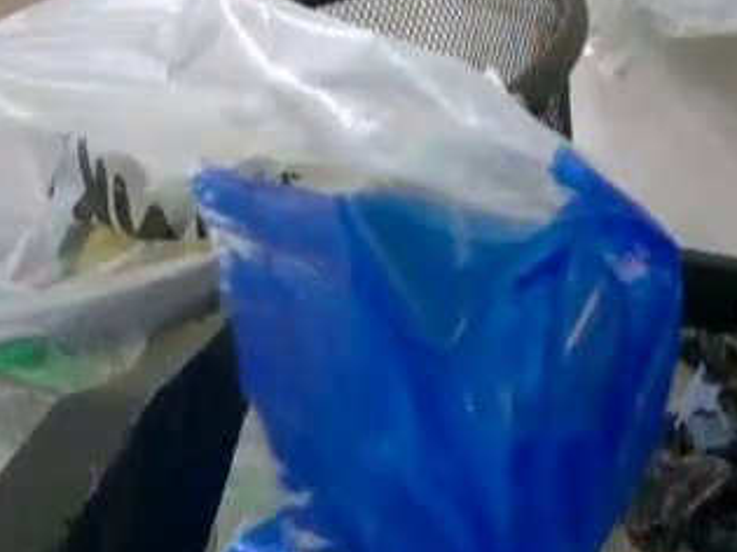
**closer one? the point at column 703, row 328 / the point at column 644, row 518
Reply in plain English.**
Of the point at column 703, row 328 and the point at column 644, row 518, the camera is closer to the point at column 644, row 518.

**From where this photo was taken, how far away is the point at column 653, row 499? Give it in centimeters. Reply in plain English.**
From where the picture was taken, the point at column 653, row 499 is about 42.9 cm away.

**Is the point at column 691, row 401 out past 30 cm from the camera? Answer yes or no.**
Yes

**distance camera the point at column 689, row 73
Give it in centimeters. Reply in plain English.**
The distance between the lens and the point at column 689, row 73 is 48.8 cm.

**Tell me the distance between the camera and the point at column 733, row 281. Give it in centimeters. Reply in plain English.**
Seen from the camera, the point at column 733, row 281 lies at a depth of 50.7 cm.

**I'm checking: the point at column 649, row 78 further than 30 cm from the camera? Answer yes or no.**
Yes

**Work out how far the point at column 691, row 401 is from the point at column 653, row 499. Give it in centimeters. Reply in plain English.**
The distance from the point at column 691, row 401 to the point at column 653, row 499 is 7.7 cm.

